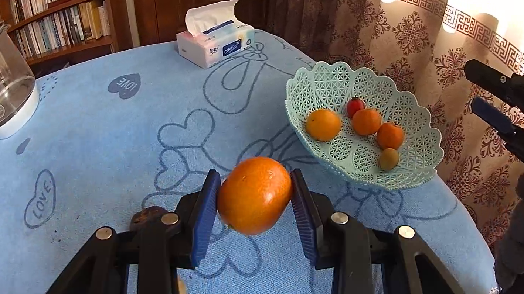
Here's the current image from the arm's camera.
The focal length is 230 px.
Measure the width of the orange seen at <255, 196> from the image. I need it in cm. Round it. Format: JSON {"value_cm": 3}
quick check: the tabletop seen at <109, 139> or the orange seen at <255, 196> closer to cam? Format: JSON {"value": "orange"}
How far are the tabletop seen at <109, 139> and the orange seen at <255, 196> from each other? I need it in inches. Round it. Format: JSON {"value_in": 10}
